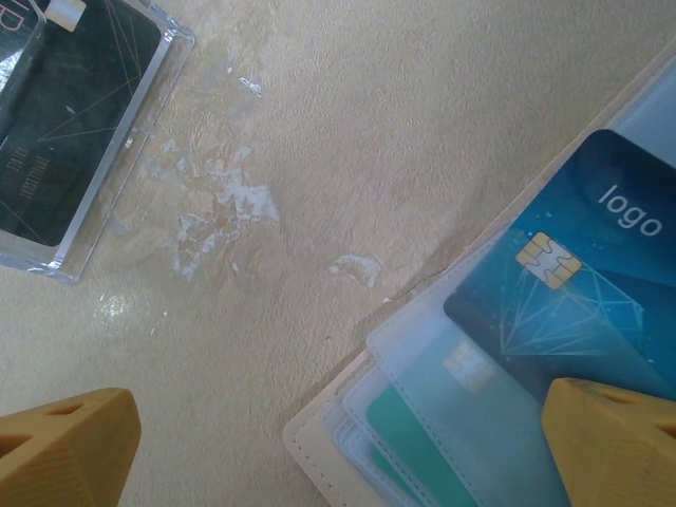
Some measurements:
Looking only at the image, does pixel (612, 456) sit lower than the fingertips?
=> Yes.
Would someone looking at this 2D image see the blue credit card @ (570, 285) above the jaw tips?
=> Yes.
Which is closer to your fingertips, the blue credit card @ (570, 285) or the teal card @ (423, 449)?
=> When the blue credit card @ (570, 285) and the teal card @ (423, 449) are compared by distance to the fingertips, the closer is the teal card.
